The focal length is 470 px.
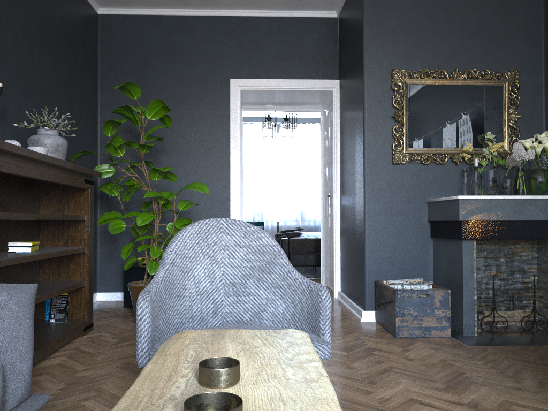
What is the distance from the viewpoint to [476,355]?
9.25 feet

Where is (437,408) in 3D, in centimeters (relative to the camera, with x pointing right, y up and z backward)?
(69, -83, -201)

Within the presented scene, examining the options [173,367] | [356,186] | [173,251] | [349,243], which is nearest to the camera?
[173,367]

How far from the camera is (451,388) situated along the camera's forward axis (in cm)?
226

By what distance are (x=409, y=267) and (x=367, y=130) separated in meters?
1.16

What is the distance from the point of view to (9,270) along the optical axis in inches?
120

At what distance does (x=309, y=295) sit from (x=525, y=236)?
89.2 inches

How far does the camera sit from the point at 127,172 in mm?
3842

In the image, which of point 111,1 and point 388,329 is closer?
point 388,329

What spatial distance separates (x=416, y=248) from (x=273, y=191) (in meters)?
5.80

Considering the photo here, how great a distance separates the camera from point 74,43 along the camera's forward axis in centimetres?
426

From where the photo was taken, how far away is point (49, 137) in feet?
9.98

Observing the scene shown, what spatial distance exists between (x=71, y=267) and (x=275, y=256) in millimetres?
2253

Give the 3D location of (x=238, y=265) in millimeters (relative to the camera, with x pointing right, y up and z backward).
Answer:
(-135, -202, -1822)

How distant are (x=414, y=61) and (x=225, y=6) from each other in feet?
6.89

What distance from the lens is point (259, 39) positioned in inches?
195

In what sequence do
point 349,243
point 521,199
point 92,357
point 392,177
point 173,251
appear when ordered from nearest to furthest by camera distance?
point 173,251 → point 92,357 → point 521,199 → point 392,177 → point 349,243

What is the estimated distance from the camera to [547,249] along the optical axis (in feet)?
12.1

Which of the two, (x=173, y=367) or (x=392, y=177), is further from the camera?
(x=392, y=177)

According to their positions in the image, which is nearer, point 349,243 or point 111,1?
point 349,243

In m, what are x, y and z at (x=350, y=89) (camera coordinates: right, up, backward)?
(0.71, 1.14, -4.39)

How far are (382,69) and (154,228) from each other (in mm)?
2244

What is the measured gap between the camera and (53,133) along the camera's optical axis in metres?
3.10
